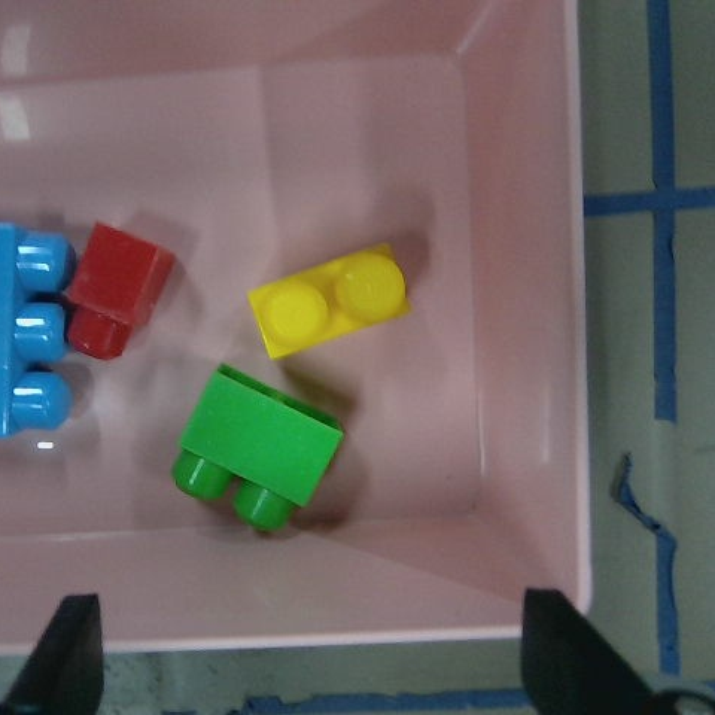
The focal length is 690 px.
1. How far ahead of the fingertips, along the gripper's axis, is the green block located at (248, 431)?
14.3 cm
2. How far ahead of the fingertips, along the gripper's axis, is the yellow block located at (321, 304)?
12.0 cm
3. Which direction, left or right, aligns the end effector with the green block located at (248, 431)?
Left
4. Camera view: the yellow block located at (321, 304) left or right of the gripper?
Right
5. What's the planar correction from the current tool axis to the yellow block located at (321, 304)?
1.3 cm right, 6.6 cm up
